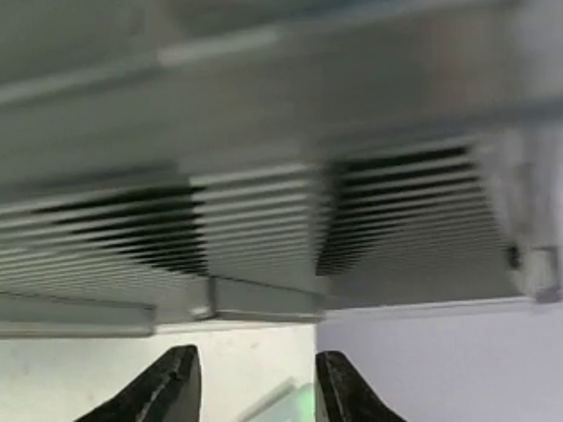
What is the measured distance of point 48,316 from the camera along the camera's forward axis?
163 mm

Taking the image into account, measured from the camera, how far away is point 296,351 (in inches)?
19.20

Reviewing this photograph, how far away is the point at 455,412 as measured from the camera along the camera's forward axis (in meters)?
0.552

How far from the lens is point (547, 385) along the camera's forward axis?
1.754 ft

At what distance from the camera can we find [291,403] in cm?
43.2

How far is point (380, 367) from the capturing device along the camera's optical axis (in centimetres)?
58.0

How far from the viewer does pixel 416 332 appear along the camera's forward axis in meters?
0.579

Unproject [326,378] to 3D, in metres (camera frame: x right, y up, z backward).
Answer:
(0.008, -0.029, -0.118)

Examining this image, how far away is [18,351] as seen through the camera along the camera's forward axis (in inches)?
8.87

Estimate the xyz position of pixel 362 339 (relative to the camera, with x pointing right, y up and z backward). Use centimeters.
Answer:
(7.0, -11.0, -59.2)

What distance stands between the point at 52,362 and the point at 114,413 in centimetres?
15.2
